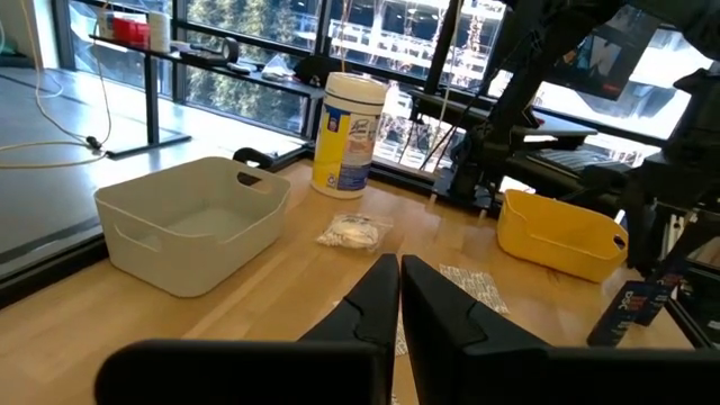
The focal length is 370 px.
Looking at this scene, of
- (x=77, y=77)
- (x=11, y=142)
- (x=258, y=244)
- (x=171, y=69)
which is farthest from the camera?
(x=77, y=77)

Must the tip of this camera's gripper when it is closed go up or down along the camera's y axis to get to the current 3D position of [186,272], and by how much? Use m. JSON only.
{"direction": "down", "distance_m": 0.046}

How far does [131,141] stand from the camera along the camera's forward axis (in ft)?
9.069

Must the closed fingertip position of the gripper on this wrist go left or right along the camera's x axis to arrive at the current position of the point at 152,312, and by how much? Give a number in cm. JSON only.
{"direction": "left", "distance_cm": 21.4}

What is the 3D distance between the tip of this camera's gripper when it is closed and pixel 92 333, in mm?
332

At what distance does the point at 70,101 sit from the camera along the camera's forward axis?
3246 millimetres

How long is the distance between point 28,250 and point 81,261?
5.382ft

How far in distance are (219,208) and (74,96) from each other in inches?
156.28

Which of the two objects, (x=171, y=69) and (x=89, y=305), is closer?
(x=89, y=305)

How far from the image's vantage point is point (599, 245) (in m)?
0.649

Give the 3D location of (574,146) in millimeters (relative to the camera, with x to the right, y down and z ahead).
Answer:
(710, -200, 1217)

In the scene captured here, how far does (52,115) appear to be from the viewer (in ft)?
9.529

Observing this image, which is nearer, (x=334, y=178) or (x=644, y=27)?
(x=334, y=178)

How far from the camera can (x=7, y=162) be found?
213.3 centimetres

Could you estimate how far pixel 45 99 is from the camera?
10.418 feet

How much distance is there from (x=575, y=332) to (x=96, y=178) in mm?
2595

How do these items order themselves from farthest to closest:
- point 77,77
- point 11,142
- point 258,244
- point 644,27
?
1. point 77,77
2. point 11,142
3. point 644,27
4. point 258,244

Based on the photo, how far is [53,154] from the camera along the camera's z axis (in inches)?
91.88

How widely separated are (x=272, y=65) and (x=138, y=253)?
6.811 feet

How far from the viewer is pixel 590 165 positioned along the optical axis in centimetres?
43.8

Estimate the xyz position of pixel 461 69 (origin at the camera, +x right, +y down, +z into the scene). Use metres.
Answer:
(0.799, -1.111, 2.943)

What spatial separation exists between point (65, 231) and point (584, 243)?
209.7cm

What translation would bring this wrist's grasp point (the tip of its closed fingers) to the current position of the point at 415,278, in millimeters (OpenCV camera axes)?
(2, -2, -22)

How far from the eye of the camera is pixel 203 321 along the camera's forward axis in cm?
35.2

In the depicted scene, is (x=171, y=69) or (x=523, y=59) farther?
(x=171, y=69)

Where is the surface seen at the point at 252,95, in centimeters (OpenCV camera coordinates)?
(-106.2, -106.5, 348.2)

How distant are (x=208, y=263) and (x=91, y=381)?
12.9 centimetres
